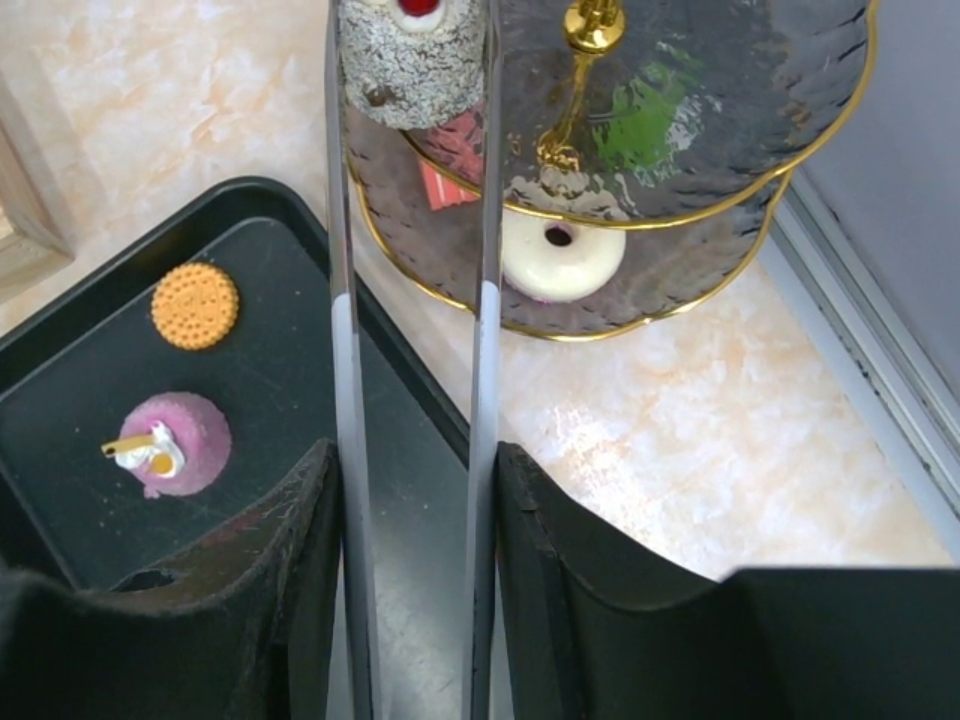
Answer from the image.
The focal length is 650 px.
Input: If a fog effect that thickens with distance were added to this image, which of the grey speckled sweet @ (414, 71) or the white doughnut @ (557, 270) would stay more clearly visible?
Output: the grey speckled sweet
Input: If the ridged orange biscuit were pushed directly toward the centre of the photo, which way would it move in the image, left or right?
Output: right
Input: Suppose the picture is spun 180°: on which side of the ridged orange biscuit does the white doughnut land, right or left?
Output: left
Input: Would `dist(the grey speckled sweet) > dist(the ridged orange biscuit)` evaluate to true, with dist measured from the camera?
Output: no
